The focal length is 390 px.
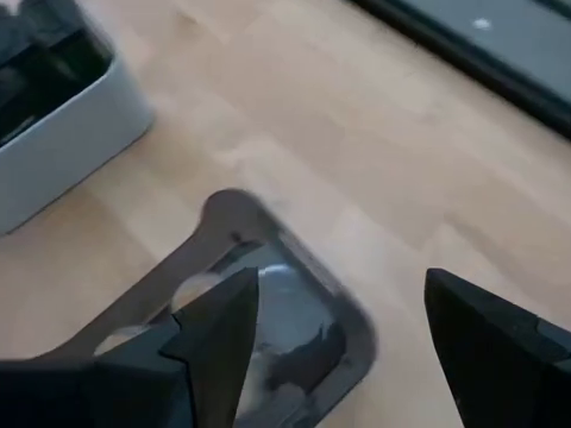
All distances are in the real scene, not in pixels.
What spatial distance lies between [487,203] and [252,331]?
26.7 cm

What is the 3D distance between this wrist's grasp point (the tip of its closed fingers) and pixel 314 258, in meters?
0.196

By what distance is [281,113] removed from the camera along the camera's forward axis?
13.71 inches

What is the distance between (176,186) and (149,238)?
0.050 metres

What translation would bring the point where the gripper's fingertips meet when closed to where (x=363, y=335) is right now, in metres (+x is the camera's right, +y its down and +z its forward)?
(0.041, 0.070, 0.171)

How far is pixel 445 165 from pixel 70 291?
32.3cm

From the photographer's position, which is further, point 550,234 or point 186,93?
point 186,93

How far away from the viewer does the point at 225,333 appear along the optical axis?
0.247ft

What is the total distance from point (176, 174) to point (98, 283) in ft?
0.359

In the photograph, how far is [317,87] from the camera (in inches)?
13.88

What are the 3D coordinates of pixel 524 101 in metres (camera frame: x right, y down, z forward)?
(0.203, -0.096, 0.316)

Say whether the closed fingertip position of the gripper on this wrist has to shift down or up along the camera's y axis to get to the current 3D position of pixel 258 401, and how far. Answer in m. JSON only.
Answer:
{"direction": "down", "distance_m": 0.112}

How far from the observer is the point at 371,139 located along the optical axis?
0.330 metres

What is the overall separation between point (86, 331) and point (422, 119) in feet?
1.062

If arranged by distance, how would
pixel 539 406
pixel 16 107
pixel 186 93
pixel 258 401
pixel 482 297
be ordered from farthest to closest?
pixel 186 93 > pixel 16 107 > pixel 258 401 > pixel 482 297 > pixel 539 406

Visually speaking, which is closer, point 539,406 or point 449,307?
point 539,406

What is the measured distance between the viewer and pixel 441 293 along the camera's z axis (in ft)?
0.296

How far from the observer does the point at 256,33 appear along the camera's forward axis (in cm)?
37.9

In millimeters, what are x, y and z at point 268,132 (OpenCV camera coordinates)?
(-15, -72, 344)

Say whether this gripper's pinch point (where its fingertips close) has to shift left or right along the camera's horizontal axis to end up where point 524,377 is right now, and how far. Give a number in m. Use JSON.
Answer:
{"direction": "right", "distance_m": 0.023}

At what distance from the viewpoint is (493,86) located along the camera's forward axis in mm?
327

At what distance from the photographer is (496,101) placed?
327mm

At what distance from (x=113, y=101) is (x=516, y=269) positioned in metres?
0.328

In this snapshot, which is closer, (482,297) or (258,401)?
(482,297)

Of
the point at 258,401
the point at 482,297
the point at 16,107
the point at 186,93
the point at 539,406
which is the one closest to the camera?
the point at 539,406

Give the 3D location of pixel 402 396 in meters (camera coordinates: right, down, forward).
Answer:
(0.083, 0.129, 0.266)

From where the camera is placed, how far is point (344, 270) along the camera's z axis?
0.298m
